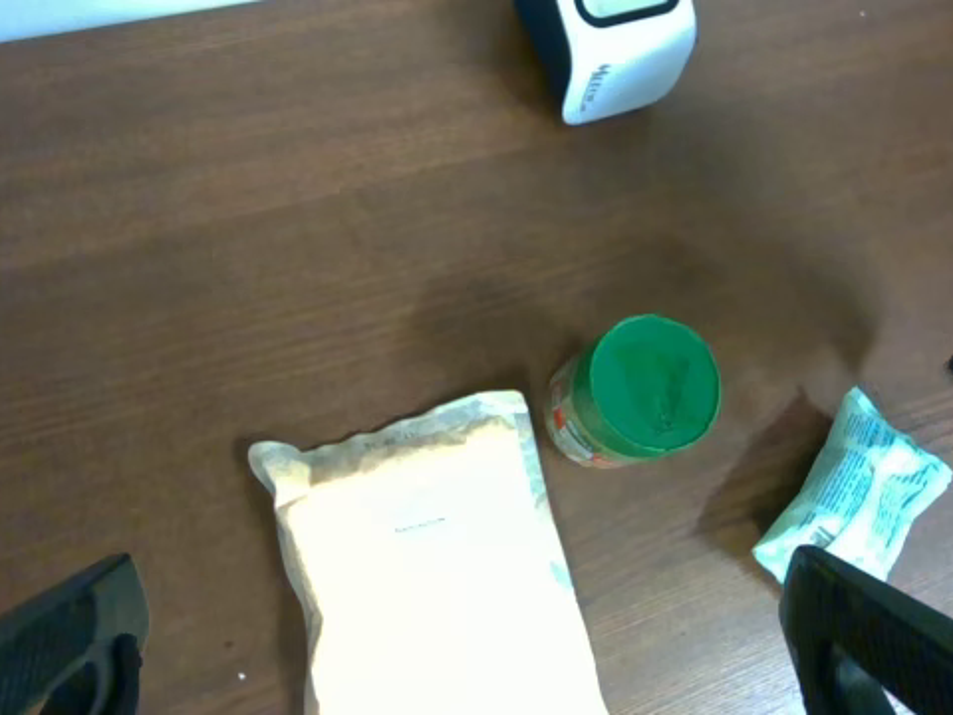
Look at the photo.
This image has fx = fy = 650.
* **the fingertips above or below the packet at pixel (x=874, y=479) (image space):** below
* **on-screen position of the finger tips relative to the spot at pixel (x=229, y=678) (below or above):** above
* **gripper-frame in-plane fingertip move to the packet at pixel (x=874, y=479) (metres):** right by 0.226; down by 0.144
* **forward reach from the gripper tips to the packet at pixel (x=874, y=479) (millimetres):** 219
